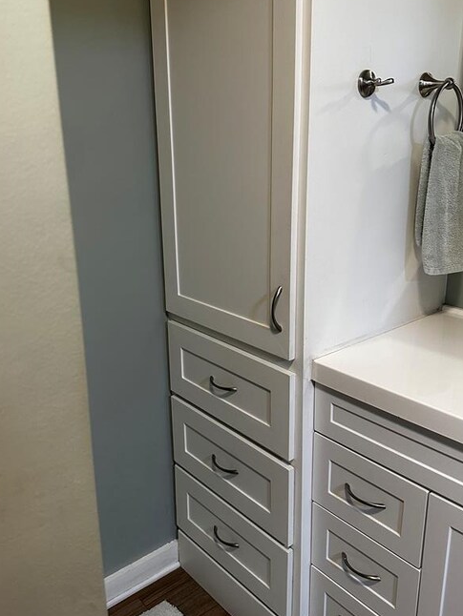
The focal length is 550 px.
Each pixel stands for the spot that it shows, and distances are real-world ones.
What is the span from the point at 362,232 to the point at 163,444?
3.06 feet

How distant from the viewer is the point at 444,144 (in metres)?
1.28

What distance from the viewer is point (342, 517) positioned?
1309 mm

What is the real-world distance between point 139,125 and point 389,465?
3.43ft

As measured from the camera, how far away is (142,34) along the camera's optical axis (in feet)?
4.56

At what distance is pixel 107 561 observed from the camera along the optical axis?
1.71 meters

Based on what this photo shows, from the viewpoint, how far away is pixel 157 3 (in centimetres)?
133

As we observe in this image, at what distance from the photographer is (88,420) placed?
0.49 m

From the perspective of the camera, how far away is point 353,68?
1.14 metres

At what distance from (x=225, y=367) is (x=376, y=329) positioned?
401 millimetres

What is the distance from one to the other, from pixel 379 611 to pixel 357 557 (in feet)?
0.41

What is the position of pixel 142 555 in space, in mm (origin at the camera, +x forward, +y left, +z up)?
(1794, 291, -809)

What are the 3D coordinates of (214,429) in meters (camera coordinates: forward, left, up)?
(1.55, 0.05, -0.34)

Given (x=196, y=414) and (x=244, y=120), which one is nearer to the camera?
(x=244, y=120)

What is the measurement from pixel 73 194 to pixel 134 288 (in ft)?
1.05

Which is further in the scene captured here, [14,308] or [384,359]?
[384,359]

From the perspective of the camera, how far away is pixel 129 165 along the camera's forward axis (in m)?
1.45

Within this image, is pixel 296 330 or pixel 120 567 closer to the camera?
pixel 296 330

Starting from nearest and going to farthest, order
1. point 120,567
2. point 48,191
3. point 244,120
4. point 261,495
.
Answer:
point 48,191
point 244,120
point 261,495
point 120,567

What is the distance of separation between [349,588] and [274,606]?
0.89 feet

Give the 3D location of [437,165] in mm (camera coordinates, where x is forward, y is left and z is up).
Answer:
(1301, -486, 338)

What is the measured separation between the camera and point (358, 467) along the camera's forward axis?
1.23 meters

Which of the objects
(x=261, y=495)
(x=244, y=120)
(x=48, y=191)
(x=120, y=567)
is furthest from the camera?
(x=120, y=567)
